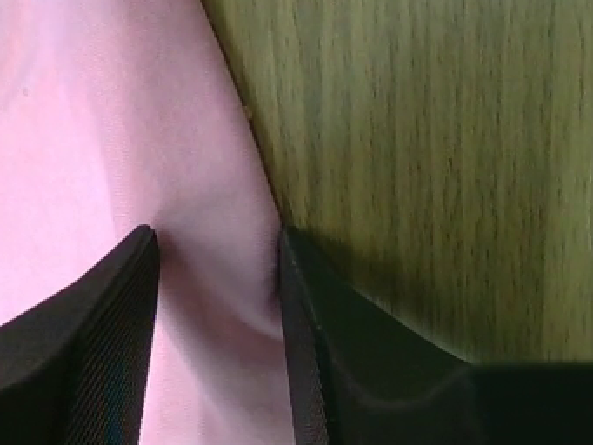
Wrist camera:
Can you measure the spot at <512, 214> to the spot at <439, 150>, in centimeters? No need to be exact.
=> 2
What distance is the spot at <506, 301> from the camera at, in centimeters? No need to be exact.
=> 14
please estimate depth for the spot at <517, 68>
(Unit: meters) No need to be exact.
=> 0.12
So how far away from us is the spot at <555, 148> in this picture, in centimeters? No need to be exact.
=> 12
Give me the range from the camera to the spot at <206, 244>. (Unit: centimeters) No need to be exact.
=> 15
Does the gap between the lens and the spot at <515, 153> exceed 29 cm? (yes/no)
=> No.
